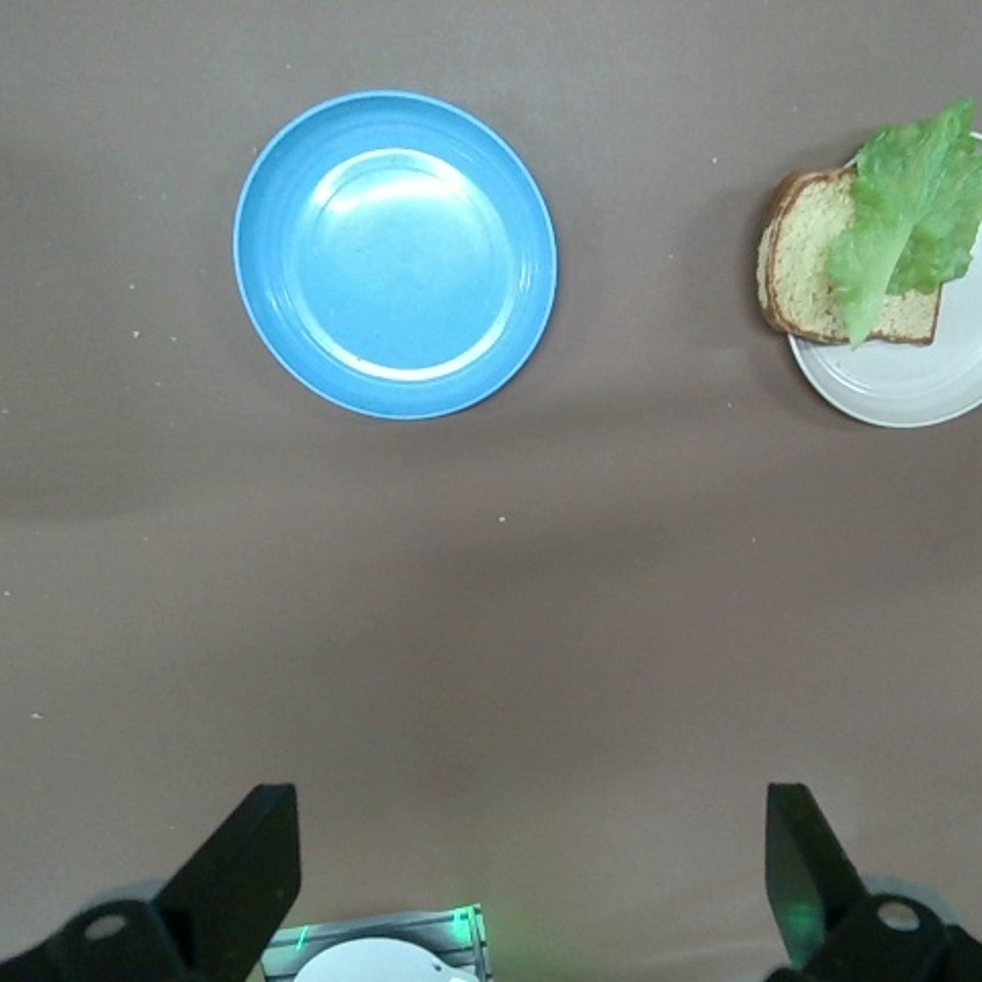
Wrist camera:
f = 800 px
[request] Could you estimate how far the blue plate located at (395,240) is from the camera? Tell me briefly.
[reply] The depth is 50.8 cm.
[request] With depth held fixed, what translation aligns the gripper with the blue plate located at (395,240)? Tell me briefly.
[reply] 11.3 cm left and 19.8 cm up.
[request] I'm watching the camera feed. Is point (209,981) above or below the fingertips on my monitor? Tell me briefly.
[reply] In the photo, point (209,981) is below the fingertips.
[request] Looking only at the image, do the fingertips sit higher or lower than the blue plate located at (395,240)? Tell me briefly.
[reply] The fingertips are lower in the image.
